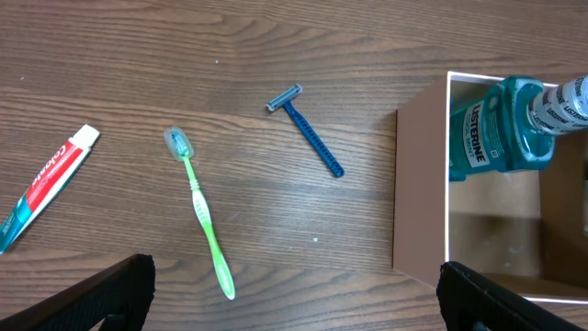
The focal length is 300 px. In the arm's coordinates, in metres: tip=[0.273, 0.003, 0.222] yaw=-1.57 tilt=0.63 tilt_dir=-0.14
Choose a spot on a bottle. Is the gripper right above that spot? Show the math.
Bottle: pixel (505, 129)
Spot straight below the gripper: (271, 232)
Offset right in the image ~ 0.172 m
Offset up in the image ~ 0.084 m
Image right, in the arm's axes = (cos(yaw), sin(yaw)) = (cos(-1.57), sin(-1.57)) = (0.001, -1.000)
Image up, in the arm's axes = (-sin(yaw), cos(yaw)) = (1.000, 0.001)
Move = offset right * image right + offset up * image up = 0.172 * (0.001, -1.000) + 0.084 * (1.000, 0.001) = (0.084, -0.172) m
Goal = tip + move = (0.273, 0.003) + (0.084, -0.172) = (0.357, -0.169) m
Length of the move = sqrt(0.084**2 + (-0.172)**2) = 0.191 m
Lined up (within 0.02 m)? 0.191 >= 0.02, so no
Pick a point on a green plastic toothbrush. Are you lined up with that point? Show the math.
Green plastic toothbrush: pixel (176, 139)
Spot straight below the gripper: (271, 232)
Offset right in the image ~ -0.099 m
Offset up in the image ~ 0.093 m
Image right, in the arm's axes = (cos(yaw), sin(yaw)) = (cos(-1.57), sin(-1.57)) = (0.001, -1.000)
Image up, in the arm's axes = (-sin(yaw), cos(yaw)) = (1.000, 0.001)
Move = offset right * image right + offset up * image up = -0.099 * (0.001, -1.000) + 0.093 * (1.000, 0.001) = (0.093, 0.099) m
Goal = tip + move = (0.273, 0.003) + (0.093, 0.099) = (0.366, 0.102) m
Length of the move = sqrt(0.093**2 + 0.099**2) = 0.136 m
Lined up (within 0.02 m)? 0.136 >= 0.02, so no
